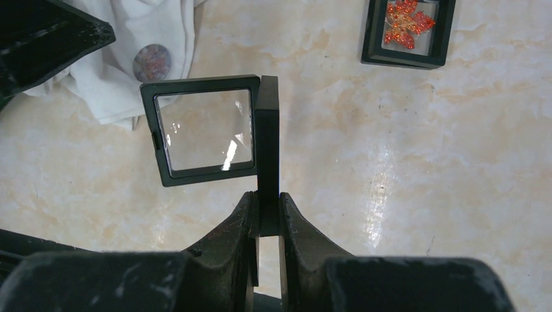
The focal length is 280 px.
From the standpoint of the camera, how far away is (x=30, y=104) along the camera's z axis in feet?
1.089

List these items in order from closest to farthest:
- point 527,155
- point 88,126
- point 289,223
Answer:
point 289,223
point 527,155
point 88,126

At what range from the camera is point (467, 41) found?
26.4cm

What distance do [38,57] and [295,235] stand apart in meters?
0.204

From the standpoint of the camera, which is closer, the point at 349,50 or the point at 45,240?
the point at 349,50

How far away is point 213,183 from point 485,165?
0.275 meters

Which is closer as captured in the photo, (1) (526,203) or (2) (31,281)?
(2) (31,281)

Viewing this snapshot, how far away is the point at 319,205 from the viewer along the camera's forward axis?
0.294 meters

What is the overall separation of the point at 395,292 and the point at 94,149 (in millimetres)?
371

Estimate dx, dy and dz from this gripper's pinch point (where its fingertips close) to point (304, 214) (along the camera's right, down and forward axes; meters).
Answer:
(0.034, 0.039, 0.148)

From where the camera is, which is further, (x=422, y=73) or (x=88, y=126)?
(x=88, y=126)

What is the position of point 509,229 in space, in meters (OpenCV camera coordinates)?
(0.227, 0.070, 0.271)

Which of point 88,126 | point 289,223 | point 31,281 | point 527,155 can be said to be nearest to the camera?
point 31,281

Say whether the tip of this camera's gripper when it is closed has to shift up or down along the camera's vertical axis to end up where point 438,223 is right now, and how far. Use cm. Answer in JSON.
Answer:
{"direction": "down", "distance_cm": 4.5}

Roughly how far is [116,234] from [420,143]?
0.352 metres

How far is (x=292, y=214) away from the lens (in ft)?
0.351

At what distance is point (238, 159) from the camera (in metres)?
0.194

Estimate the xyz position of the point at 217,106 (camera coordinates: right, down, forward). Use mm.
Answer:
(-37, -32, 177)

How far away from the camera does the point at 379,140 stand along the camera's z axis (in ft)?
0.924

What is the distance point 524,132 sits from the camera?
26.3 cm

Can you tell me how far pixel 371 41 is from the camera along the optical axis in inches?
9.87

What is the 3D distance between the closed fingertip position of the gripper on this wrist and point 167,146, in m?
0.077

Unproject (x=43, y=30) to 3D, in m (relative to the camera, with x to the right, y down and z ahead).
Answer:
(-0.147, -0.080, 0.176)

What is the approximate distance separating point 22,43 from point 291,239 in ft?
0.666

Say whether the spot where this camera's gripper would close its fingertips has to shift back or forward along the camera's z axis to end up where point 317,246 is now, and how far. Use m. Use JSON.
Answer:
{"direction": "back", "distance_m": 0.071}

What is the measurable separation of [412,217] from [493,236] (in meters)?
0.079

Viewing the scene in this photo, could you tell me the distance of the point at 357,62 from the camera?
0.916ft
